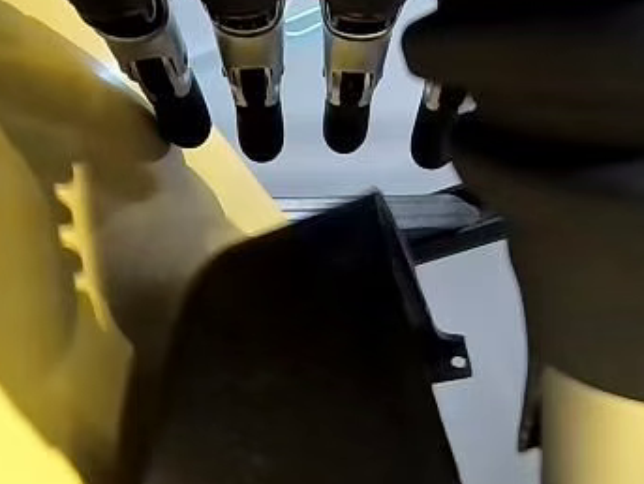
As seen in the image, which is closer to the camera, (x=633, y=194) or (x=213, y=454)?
(x=633, y=194)

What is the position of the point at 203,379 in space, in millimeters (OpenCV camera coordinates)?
(-22, 25, 104)

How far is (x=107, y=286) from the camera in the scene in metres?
0.116

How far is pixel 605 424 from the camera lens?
7.1cm

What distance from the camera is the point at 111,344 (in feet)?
0.356

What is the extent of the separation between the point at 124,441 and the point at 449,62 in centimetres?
7.9

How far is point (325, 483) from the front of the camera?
87 mm

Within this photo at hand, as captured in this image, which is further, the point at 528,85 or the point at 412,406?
the point at 412,406

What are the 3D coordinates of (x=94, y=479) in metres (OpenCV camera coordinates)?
(-0.037, 0.038, 0.090)

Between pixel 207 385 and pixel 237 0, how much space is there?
8.2 centimetres

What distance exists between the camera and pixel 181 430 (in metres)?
0.096

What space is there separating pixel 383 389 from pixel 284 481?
0.024 m

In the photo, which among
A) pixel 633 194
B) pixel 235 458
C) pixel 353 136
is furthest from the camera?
pixel 353 136

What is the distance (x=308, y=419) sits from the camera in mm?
96

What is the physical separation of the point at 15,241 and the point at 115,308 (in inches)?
0.89

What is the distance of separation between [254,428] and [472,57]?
0.065 meters

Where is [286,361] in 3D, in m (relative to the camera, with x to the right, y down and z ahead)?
(-0.007, 0.022, 0.106)

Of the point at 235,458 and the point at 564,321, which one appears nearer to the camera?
the point at 564,321

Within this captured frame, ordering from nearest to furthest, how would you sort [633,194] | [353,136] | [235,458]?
1. [633,194]
2. [235,458]
3. [353,136]

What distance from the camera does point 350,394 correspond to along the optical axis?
9.9cm

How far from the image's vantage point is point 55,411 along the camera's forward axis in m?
0.090

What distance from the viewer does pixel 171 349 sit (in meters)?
0.116
